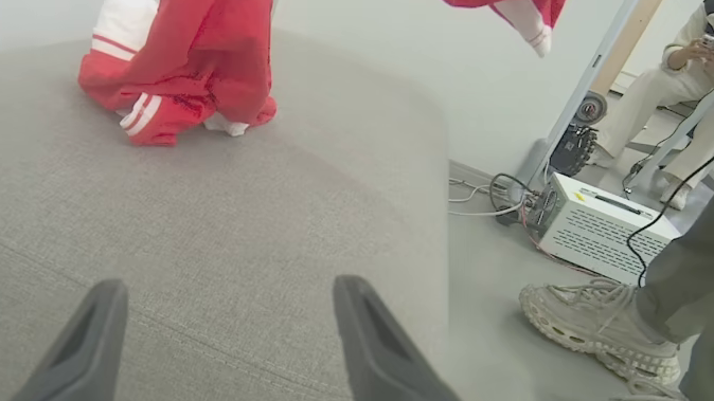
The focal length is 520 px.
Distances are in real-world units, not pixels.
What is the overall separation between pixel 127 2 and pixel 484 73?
136.7 centimetres

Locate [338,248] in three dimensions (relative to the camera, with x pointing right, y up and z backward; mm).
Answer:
(-13, -34, -373)

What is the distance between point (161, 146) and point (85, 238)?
125 mm

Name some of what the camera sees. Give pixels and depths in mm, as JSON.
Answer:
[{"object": "white box", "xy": [605, 228], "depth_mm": 1456}, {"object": "seated person", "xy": [706, 61], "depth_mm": 2369}, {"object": "seat", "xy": [39, 199], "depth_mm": 302}]

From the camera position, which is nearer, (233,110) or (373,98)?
(233,110)

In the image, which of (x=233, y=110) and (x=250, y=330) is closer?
(x=250, y=330)

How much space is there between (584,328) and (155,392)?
1.00 metres

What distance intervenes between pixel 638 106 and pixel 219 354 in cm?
280.7

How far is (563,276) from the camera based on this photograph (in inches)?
56.40

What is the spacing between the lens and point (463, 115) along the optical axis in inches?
67.02

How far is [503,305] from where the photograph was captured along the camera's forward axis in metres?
1.19

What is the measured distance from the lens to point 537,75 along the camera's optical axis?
1.63m

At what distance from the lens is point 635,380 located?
1.05 m

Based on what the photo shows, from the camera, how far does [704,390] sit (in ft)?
2.50

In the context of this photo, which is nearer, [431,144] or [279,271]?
[279,271]

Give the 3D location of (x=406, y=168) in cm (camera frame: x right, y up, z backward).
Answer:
(5.1, 3.3, -58.5)

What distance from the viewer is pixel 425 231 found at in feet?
1.56

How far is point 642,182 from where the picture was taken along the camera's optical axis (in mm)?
2525
